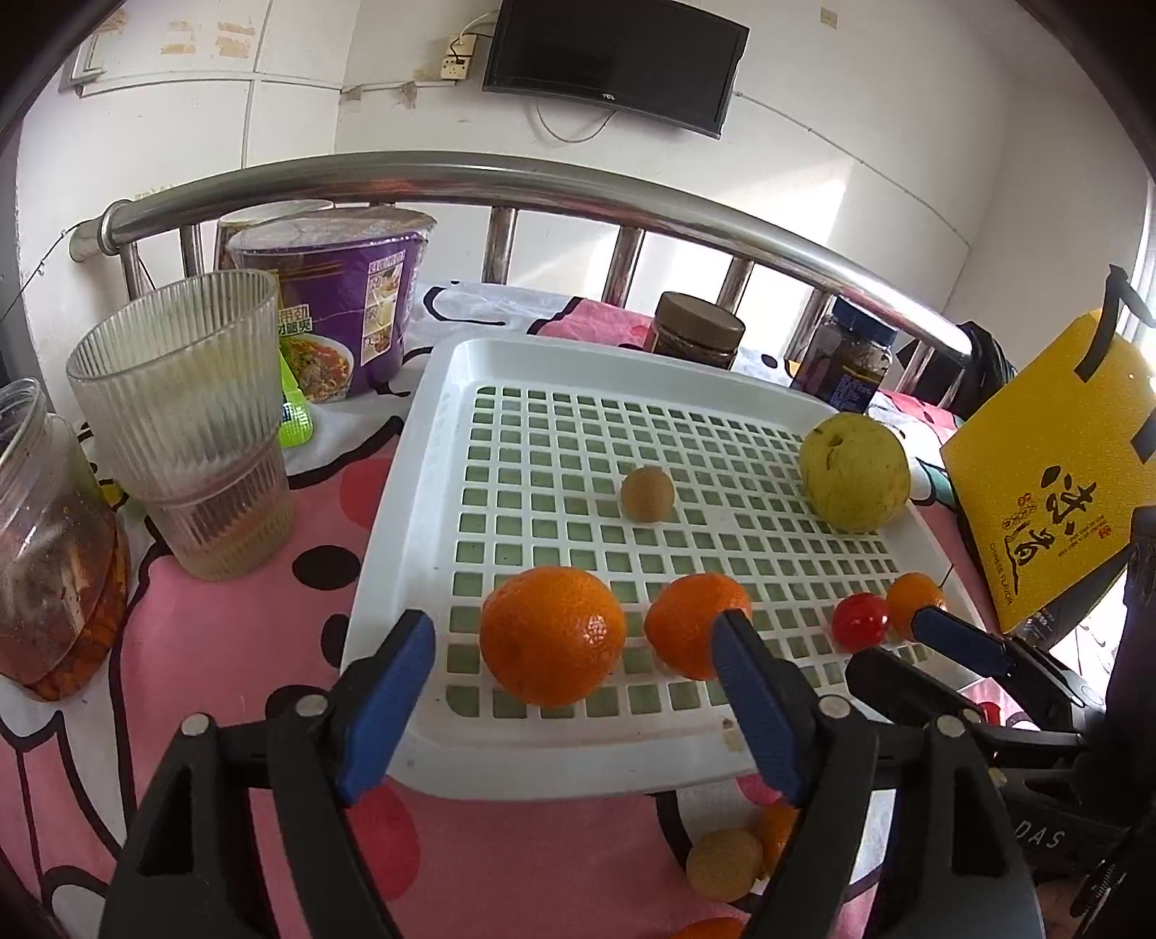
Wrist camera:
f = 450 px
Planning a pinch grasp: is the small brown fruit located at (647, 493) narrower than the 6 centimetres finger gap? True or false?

true

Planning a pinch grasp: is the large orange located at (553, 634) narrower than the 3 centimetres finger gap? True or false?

false

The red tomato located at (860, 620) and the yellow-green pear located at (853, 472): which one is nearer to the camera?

the red tomato

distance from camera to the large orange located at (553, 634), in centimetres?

11.4 centimetres

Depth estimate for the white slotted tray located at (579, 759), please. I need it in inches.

4.0 inches

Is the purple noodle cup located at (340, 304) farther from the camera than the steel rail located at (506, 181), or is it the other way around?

the steel rail

